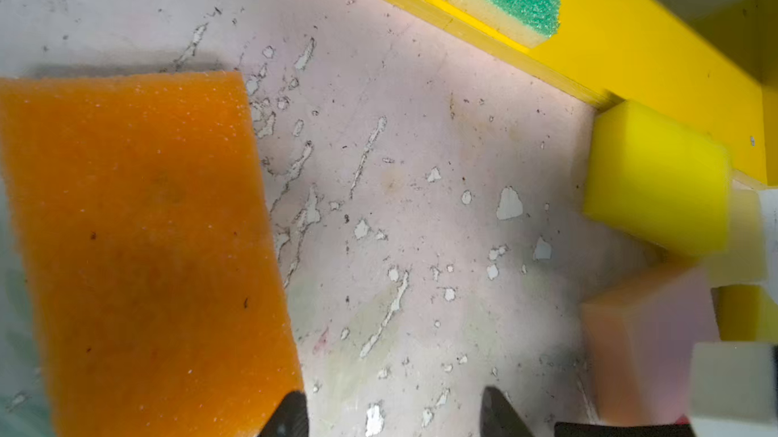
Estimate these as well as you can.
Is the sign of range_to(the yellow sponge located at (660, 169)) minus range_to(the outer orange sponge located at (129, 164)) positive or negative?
Positive.
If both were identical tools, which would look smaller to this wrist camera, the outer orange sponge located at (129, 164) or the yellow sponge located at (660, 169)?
The yellow sponge.
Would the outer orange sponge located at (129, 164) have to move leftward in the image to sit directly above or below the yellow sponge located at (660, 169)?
No.
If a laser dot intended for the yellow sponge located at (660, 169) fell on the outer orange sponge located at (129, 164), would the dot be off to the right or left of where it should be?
Left.
